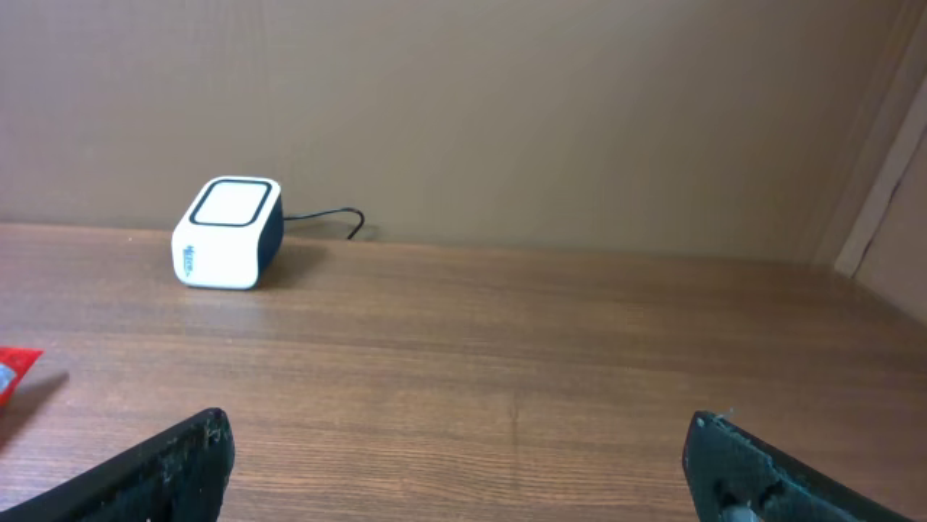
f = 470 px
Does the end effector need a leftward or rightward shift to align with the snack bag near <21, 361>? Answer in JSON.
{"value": "left"}
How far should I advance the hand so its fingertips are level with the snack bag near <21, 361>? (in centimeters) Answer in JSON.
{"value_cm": 20.4}
